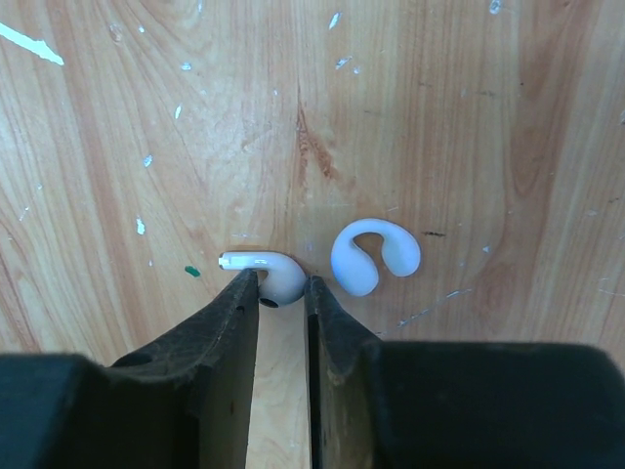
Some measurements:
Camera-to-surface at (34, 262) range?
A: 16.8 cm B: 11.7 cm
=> A
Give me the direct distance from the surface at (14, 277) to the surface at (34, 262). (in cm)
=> 1.6 cm
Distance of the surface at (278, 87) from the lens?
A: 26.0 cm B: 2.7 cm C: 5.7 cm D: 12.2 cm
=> D
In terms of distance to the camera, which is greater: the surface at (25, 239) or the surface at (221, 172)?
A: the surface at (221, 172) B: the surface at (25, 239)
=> B
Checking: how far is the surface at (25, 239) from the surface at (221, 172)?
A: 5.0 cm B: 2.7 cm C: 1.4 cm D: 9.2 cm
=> D
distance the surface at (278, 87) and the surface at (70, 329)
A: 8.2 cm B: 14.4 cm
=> B
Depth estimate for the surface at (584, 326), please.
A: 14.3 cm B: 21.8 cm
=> A
